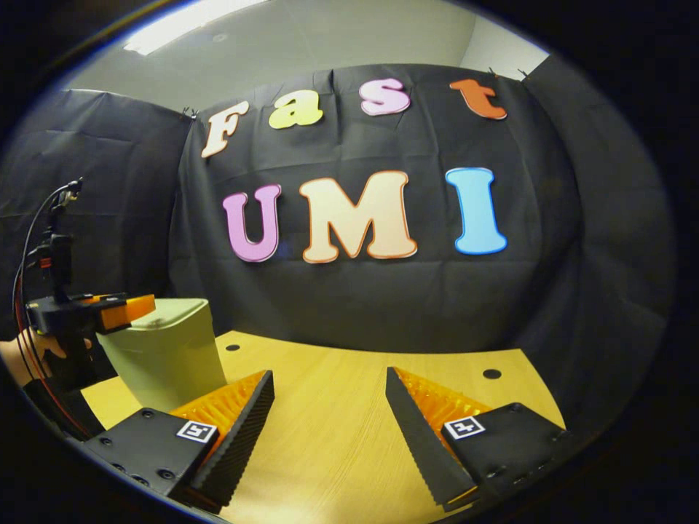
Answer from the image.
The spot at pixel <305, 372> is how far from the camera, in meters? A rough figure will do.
Approximately 0.59 meters.
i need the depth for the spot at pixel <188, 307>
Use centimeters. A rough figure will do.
33 centimeters from the camera.
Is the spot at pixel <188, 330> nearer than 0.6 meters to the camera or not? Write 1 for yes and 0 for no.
1
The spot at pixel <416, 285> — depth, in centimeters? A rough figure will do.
Estimated at 67 centimeters.
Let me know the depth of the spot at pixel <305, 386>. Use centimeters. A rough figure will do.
It's about 52 centimeters away.
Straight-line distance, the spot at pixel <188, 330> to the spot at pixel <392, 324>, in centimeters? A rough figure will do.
About 57 centimeters apart.
